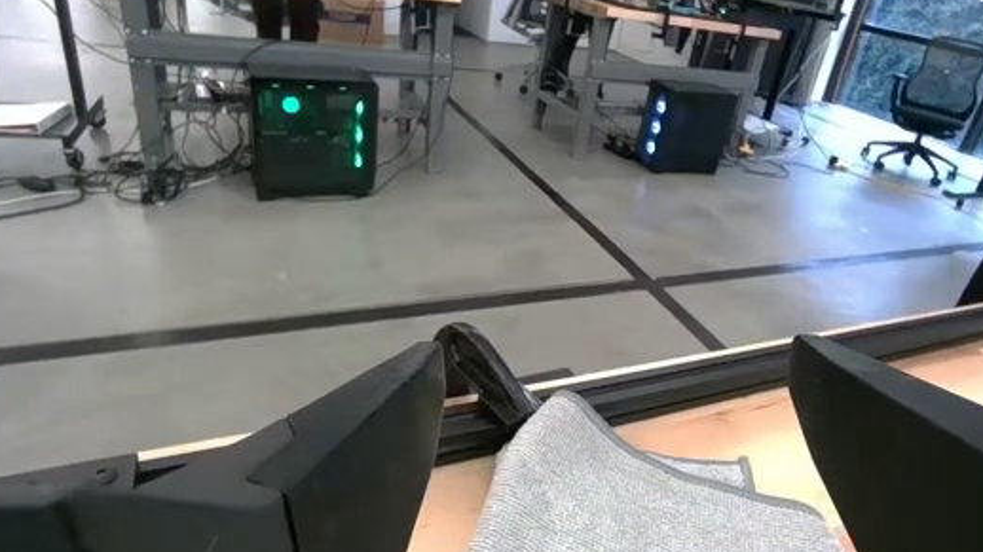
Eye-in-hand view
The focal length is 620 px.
If you want to line up with the grey cloth near [627, 499], is it a left or a right move? Tell me briefly. -> From what I can see, right.
Need the vertical delta between the gripper's pointing axis and the grey cloth near [627, 499] in gripper coordinates. Answer in a sentence. -> It's 14.0 cm down.
7 cm forward along the gripper axis — would that still leave it short of the grey cloth near [627, 499]? Yes or no? -> yes
